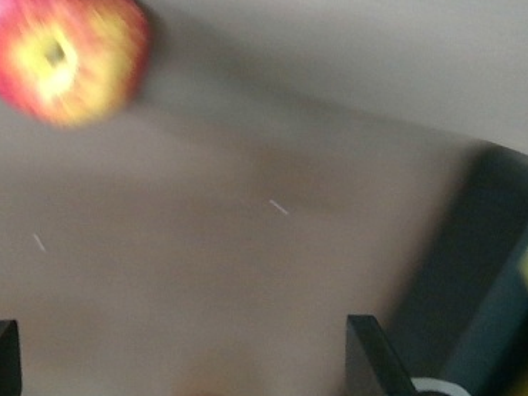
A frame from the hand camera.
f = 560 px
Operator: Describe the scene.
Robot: A blurry, close view looks onto a plain greyish-brown surface with a round, apple-like fruit near the top left corner. A dark object with straight edges sits on the right, with a bit of yellow at the edge of the view. Dark gripper fingers show along the bottom, and there are two short, pale marks on the surface.
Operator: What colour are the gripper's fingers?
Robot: Black or very dark
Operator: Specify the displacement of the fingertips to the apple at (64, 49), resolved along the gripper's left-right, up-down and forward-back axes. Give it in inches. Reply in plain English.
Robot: The end effector reaches the apple at (64, 49) with its fingertips after moving 2.2 inches left, 3.4 inches up and 3.0 inches forward.
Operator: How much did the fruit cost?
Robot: I can't tell its price from the photo.
